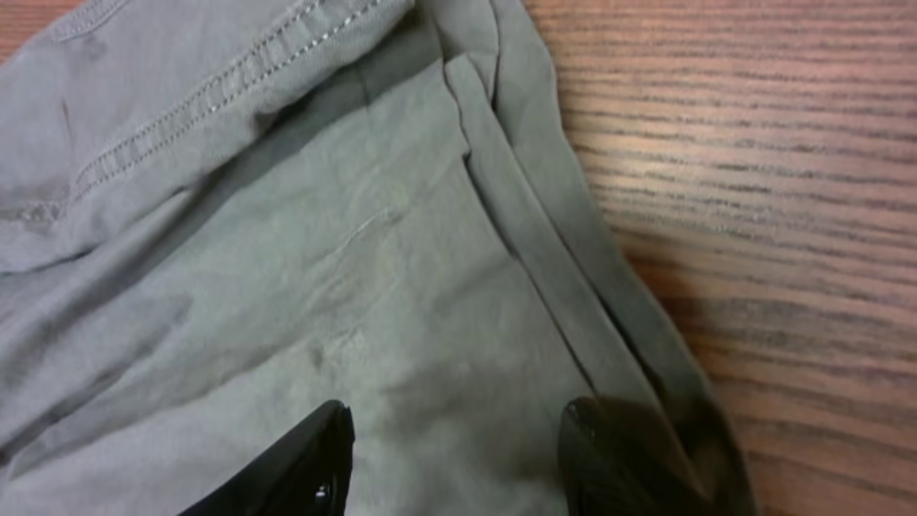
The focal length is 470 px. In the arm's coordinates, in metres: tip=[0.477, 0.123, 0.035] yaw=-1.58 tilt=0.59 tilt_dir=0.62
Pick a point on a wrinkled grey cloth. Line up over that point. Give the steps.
Wrinkled grey cloth: pixel (304, 234)
Where the gripper would land: (496, 391)
Offset right in the image ~ -0.064 m
Offset up in the image ~ 0.043 m
Image right, in the arm's axes = (cos(yaw), sin(yaw)) = (cos(-1.58), sin(-1.58)) = (-0.009, -1.000)
Image up, in the arm's axes = (-sin(yaw), cos(yaw)) = (1.000, -0.009)
Move = offset right * image right + offset up * image up = -0.064 * (-0.009, -1.000) + 0.043 * (1.000, -0.009) = (0.044, 0.064) m
Target = tip + move = (0.477, 0.123) + (0.044, 0.064) = (0.521, 0.187) m
Distance to move = sqrt(0.044**2 + 0.064**2) = 0.078 m
Lined up before moving (within 0.02 m)? 0.078 >= 0.02, so no
